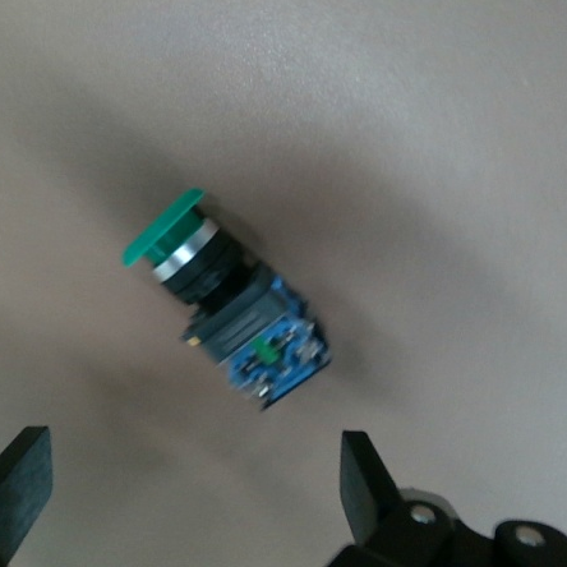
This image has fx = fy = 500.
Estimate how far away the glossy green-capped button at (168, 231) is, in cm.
16.7
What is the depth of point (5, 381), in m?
0.222
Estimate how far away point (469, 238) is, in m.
0.180
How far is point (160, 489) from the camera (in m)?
0.226
